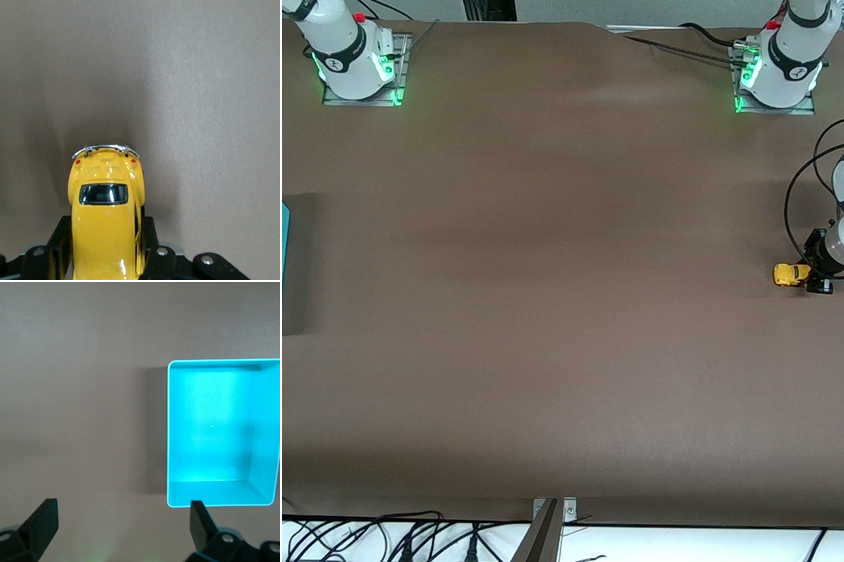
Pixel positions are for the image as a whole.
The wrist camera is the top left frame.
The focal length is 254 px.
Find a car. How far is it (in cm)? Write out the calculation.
Pixel: (105, 197)
Opposite edges: (71, 216), (141, 216)
Size in the image = 141 - 71 = 70 px
True size ≈ 3.7 cm
Distance = focal length * true size / size in the image = 254 * 3.7 / 70 = 13.4 cm
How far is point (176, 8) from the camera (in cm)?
14.8
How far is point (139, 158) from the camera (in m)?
0.16
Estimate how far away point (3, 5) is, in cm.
15.0
